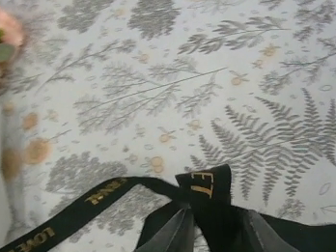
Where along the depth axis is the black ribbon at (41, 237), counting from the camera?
About 36.8 cm.
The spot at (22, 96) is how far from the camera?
I'd say 45.9 cm.
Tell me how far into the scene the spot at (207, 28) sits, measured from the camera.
The spot at (207, 28) sits about 39.9 cm away.
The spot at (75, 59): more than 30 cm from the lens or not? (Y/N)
Y.
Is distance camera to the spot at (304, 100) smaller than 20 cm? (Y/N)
N.
